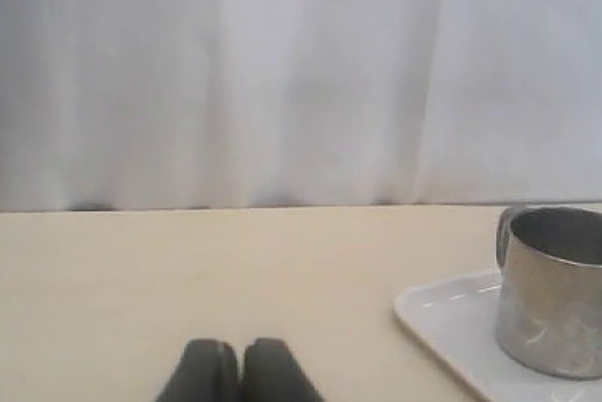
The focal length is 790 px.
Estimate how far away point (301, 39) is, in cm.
61.9
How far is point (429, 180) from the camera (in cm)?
68.5
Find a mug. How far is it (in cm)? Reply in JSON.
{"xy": [572, 265], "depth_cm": 43.9}
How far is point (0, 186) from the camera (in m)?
0.67
